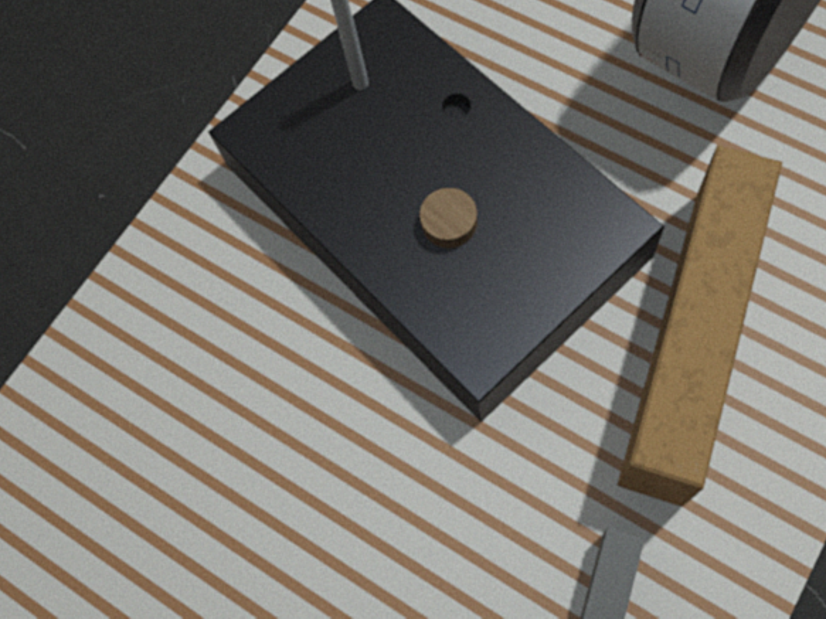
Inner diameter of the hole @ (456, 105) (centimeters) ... 0.8 cm
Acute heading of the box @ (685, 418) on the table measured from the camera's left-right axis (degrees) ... 70°
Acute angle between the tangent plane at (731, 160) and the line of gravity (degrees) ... 90°
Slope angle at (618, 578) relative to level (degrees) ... 0°
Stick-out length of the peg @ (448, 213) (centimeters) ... 0.6 cm
